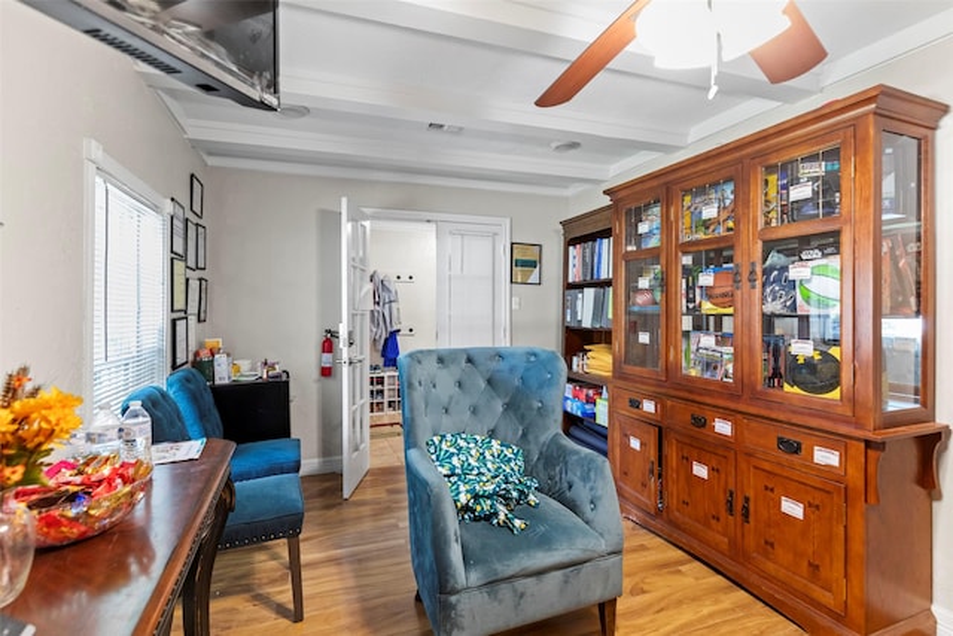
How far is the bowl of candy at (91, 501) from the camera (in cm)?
95.9
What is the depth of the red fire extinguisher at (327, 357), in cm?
363.7
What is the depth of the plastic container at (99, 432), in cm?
144.2
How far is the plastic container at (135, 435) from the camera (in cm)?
147.2
